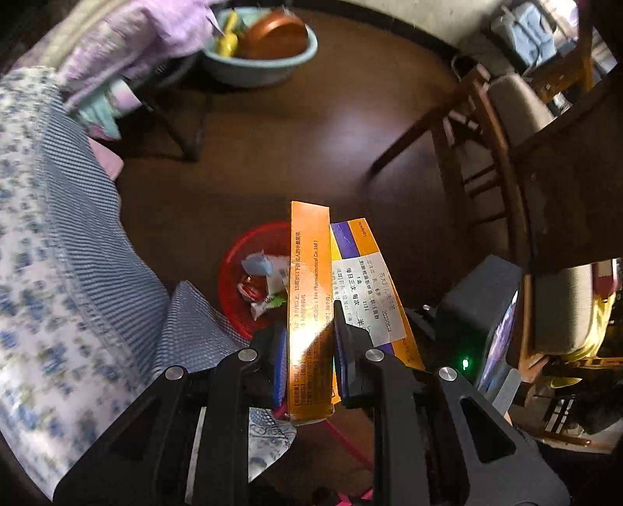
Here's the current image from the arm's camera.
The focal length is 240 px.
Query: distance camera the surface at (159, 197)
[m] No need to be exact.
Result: 0.52 m
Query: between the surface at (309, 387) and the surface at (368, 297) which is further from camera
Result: The surface at (368, 297)
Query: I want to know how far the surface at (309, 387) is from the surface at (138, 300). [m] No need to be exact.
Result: 0.26 m
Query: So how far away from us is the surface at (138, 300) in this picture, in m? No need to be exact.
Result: 0.24 m
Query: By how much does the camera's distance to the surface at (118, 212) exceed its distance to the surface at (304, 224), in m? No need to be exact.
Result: 0.23 m
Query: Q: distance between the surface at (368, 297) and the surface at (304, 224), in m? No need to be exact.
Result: 0.06 m
